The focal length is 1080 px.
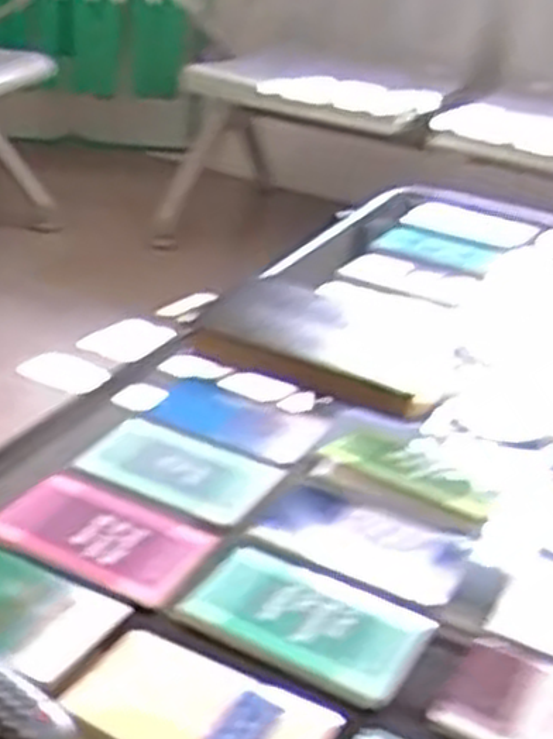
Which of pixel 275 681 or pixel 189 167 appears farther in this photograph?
pixel 189 167

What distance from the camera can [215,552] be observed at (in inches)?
30.40

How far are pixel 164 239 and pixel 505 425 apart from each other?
1.16 metres

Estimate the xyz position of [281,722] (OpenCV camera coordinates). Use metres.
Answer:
(0.003, 0.214, 0.642)

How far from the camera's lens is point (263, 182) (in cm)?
271.9

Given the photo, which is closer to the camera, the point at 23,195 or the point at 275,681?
the point at 275,681

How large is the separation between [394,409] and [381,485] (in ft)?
0.52

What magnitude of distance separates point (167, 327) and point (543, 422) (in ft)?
2.59

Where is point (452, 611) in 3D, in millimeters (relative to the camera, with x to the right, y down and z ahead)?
(119, 165, 739)

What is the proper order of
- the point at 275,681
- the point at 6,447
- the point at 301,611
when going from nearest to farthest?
the point at 275,681 → the point at 301,611 → the point at 6,447

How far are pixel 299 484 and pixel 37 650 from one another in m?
0.25

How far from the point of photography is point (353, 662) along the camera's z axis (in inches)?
26.87

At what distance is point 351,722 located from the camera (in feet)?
2.09

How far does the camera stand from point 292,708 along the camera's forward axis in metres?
0.65

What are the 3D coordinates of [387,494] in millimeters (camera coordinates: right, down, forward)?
(87, 100, 861)

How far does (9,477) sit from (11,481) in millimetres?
24

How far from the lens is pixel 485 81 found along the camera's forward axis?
2.43 m

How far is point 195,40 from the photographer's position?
257.9cm

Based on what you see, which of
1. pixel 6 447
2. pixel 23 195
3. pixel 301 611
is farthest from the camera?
pixel 23 195

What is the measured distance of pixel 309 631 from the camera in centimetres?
71.1

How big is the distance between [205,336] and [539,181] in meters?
1.10

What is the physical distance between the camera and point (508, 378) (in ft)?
4.50

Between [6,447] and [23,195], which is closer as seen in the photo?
[6,447]
